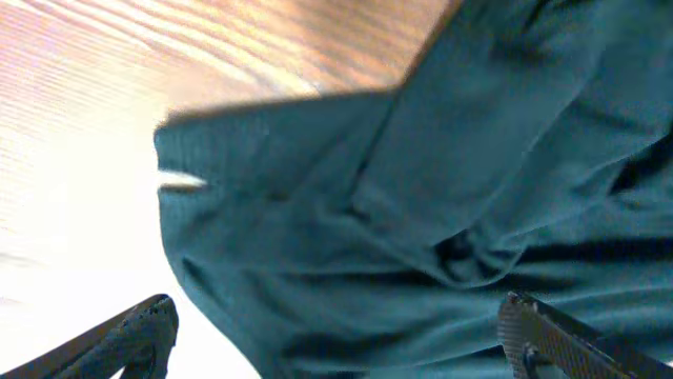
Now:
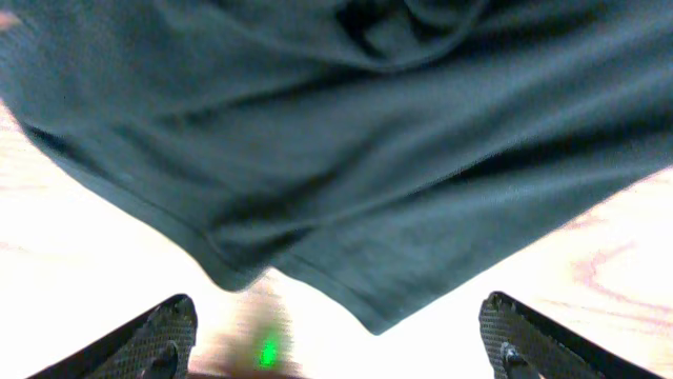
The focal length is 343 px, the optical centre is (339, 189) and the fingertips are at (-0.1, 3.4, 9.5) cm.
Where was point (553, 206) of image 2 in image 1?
out of view
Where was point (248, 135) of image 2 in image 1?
[343, 297]
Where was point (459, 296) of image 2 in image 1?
out of view
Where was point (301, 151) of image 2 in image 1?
[380, 316]
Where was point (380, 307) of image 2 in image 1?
out of view
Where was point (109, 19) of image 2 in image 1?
[287, 214]
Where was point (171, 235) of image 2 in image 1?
[248, 353]
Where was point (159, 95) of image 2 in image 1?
[290, 260]
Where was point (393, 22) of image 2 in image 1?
[469, 262]
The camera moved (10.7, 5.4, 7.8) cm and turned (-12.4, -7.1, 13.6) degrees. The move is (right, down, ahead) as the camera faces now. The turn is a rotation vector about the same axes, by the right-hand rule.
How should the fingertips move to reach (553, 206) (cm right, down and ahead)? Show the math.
In image 1: out of view, so can't triangulate
Estimated depth ≈ 21.2 cm
Right of the camera ≈ 13.4 cm
Down from the camera ≈ 1.1 cm
From the fingertips = (right, down, depth) - fingertips = (13.4, 1.1, 21.2) - (-0.1, 3.4, 9.5) = (13.5, -2.3, 11.7) cm
Would the fingertips close on that exact spot? no
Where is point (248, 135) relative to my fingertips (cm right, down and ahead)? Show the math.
In image 1: (343, 297)
Lens distortion: small
Corrected for the turn = (343, 297) rotated by (12.4, 7.1, -13.6) degrees = (401, 212)
Parallax in x = 401 - 248 = 153 px
Pixels from centre = 401 - 339 = 62 px
Depth = (focal length * move right - pixels from centre * move ahead) / parallax = (343 * 10.7 - 62 * 7.8) / 153 = (3670.1 - 483.6) / 153 = 3186.5 / 153 = 20.8 cm
Right of the camera = (x - centre x) * depth / focal length = (248 - 339) * 20.8 / 343 = -5.5 cm
Down from the camera = (y - centre y) * depth / focal length = (135 - 189) * 20.8 / 343 = -3.3 cm
From the fingertips = (right, down, depth) - fingertips = (-5.5, -3.3, 20.8) - (-0.1, 3.4, 9.5) = (-5.4, -6.7, 11.3) cm
Would the fingertips close on that exact spot? no
